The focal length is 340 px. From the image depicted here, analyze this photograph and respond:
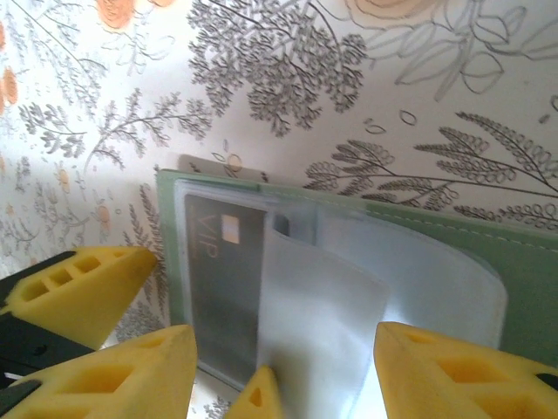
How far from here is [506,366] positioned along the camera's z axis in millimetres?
66

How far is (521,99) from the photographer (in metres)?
0.082

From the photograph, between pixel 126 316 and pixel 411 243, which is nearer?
pixel 411 243

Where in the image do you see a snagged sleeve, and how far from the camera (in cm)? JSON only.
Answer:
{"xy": [322, 323], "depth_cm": 11.5}

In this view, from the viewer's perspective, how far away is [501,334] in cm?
9.1

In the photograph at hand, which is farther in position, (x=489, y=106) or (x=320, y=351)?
(x=320, y=351)

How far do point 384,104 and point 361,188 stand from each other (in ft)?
0.088

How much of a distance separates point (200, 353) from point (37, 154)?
0.218 meters

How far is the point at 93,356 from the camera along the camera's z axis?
72 millimetres

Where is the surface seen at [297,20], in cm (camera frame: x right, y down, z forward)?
(0.5, -6.3, 11.3)

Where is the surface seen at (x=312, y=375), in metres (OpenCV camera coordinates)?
(0.011, 0.060, 0.122)

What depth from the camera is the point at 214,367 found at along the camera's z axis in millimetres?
168

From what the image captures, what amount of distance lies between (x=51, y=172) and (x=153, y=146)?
142 millimetres

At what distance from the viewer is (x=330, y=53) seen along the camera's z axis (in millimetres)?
109

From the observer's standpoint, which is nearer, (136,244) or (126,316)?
(136,244)

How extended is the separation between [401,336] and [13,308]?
0.152 meters

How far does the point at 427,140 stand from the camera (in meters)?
0.096

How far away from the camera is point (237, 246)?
0.135m
